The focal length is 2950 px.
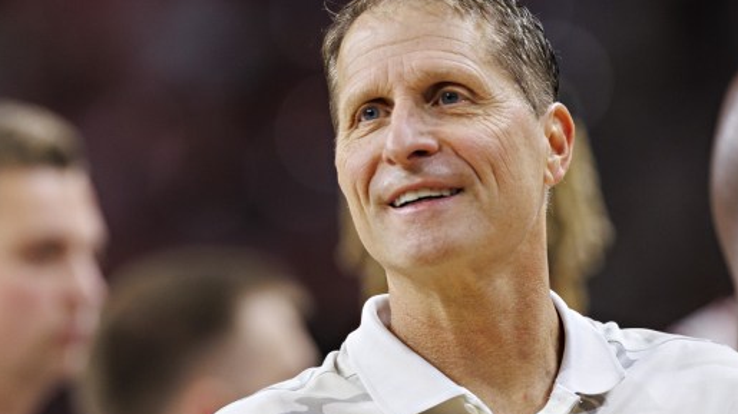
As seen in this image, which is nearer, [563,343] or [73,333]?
[563,343]

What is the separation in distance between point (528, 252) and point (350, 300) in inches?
409

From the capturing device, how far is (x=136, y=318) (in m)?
9.73

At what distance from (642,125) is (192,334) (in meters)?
6.33

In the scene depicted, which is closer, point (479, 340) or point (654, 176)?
point (479, 340)

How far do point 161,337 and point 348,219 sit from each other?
2.59 metres

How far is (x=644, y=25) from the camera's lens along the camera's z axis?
1594 cm

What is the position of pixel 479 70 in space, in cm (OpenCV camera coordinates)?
(17, -21, 464)

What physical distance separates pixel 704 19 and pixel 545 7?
899mm

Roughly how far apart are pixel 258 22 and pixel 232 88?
0.44 m

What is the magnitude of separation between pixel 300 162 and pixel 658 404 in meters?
11.3

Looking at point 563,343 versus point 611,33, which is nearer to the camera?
point 563,343

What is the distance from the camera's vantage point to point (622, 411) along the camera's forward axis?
462 centimetres

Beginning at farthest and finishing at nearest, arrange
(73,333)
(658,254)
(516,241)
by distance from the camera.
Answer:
(658,254) → (73,333) → (516,241)

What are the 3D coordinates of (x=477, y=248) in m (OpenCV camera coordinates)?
(0.17, 0.06, 4.48)

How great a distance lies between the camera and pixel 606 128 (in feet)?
50.6

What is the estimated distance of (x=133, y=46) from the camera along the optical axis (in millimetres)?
16121

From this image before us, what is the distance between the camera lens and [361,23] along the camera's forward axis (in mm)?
4753

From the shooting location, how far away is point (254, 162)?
15.8 meters

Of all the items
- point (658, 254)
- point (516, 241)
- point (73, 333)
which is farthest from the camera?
point (658, 254)

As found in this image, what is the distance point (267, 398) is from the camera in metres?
4.40

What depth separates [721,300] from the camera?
13987mm

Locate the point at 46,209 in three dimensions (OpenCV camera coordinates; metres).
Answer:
(-0.98, 0.01, 8.91)
